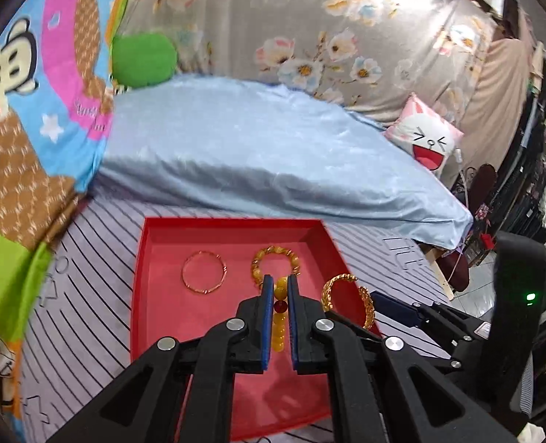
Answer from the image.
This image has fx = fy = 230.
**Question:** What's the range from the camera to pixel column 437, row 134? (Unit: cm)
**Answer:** 86 cm

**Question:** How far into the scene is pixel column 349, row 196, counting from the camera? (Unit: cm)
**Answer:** 47 cm

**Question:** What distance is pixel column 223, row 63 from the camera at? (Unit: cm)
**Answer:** 86 cm

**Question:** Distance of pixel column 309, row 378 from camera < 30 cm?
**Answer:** yes

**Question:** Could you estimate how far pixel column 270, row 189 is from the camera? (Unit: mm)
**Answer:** 434 mm

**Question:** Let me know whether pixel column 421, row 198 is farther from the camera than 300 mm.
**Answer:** yes

